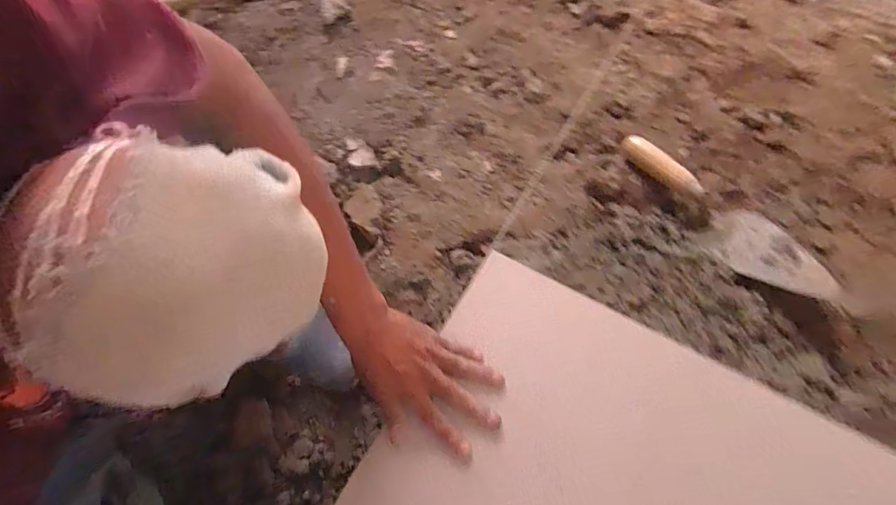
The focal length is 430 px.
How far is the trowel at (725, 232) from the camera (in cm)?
57.7
